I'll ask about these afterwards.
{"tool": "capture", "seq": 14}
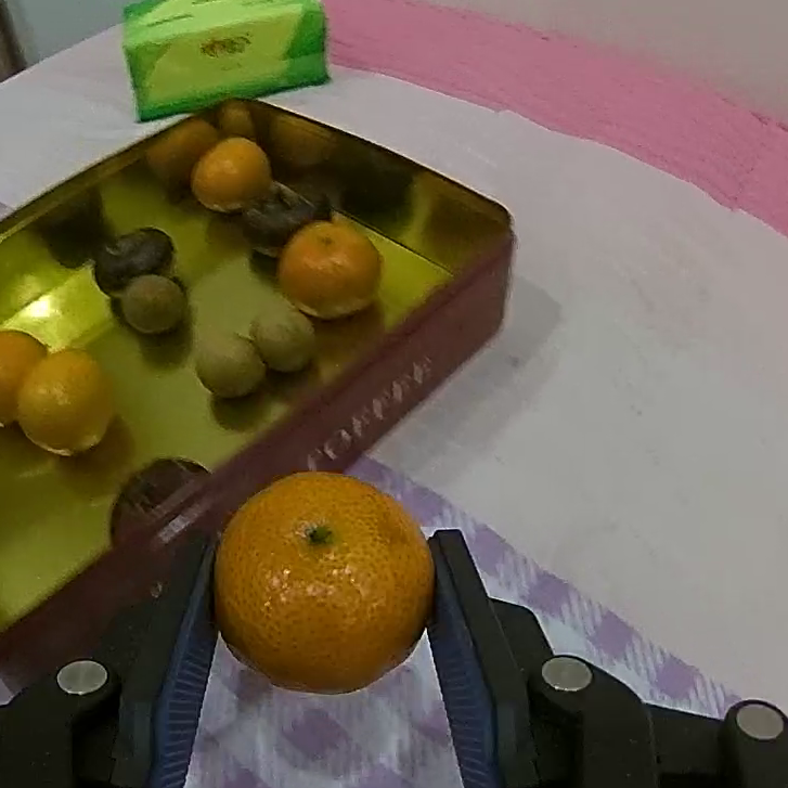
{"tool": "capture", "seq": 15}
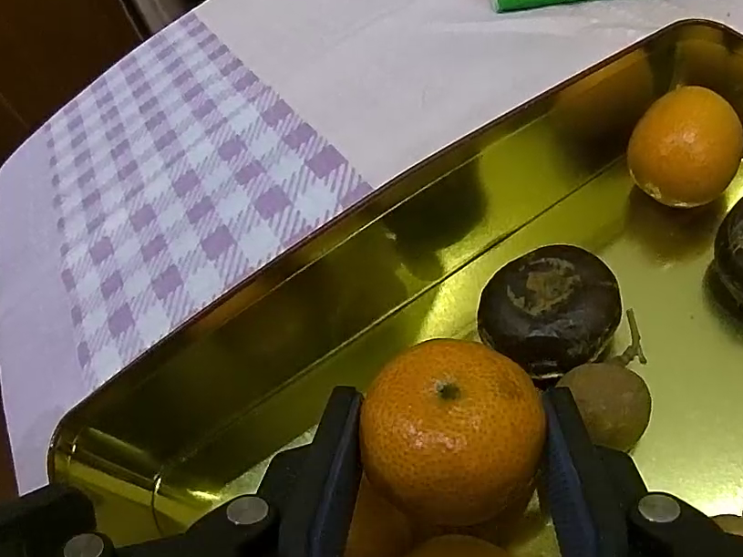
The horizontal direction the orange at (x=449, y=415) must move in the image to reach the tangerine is right.
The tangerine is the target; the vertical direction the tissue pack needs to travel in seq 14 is down.
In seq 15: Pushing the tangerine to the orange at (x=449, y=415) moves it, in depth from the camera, closer
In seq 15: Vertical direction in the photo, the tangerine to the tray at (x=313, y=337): down.
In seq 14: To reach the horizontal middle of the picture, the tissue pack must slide right.
